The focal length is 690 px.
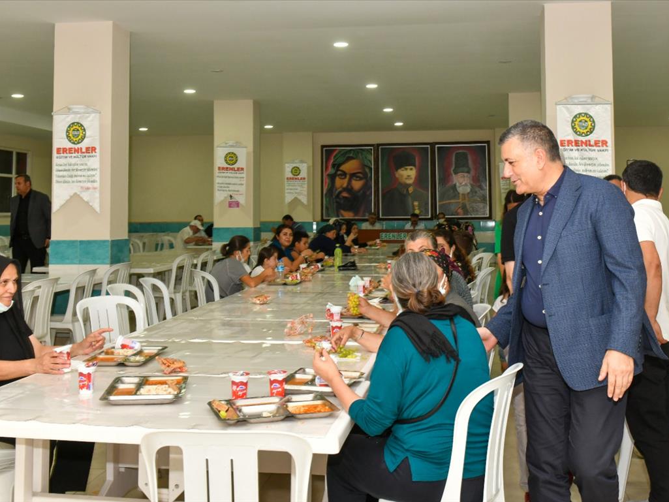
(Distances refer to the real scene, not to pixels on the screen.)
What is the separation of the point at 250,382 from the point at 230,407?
1.41 feet

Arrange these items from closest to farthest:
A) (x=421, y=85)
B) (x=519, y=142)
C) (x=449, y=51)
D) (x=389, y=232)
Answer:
(x=519, y=142)
(x=449, y=51)
(x=421, y=85)
(x=389, y=232)

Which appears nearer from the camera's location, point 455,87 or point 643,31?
point 643,31

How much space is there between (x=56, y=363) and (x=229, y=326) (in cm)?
120

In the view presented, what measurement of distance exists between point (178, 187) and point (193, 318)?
39.0ft

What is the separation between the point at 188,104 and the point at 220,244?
7.94ft

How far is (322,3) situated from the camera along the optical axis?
18.9 feet

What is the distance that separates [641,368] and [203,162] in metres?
13.6

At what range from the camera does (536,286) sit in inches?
88.9

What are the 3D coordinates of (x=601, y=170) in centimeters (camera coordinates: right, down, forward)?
(228, -69, 584)

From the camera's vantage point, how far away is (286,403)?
1.99 meters

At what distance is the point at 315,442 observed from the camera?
5.74ft

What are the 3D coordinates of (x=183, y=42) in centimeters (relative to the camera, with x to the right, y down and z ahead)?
(-153, -212, 710)

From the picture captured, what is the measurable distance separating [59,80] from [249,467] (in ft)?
19.2

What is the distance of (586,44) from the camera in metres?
5.87

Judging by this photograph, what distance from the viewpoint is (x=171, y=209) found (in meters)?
15.4

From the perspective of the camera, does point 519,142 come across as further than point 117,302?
No

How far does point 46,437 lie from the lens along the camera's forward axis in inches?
73.3

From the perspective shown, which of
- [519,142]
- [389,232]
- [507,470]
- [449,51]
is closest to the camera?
[519,142]

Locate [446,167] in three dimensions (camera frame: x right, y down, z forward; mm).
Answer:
(2319, -1725, 14228)

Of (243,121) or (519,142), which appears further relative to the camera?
(243,121)

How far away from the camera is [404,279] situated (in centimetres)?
225

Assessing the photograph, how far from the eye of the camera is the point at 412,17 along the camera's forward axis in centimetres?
617
